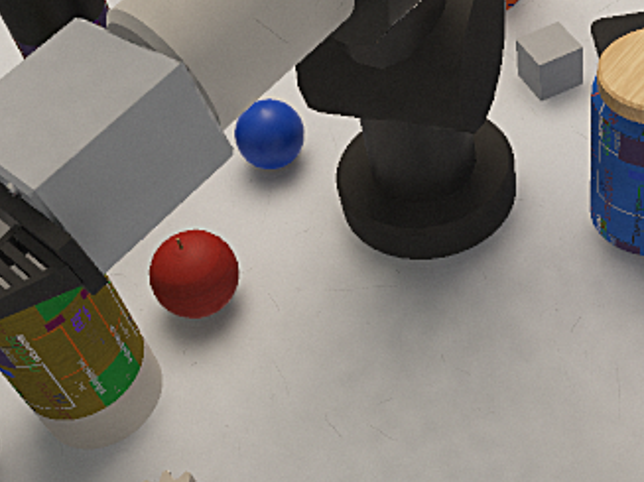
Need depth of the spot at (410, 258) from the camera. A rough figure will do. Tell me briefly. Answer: It's 72 centimeters away.
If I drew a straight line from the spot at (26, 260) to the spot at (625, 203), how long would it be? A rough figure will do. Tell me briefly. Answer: The distance is about 47 centimeters.
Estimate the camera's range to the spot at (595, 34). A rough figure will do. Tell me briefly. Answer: The camera is 83 centimeters from the spot at (595, 34).
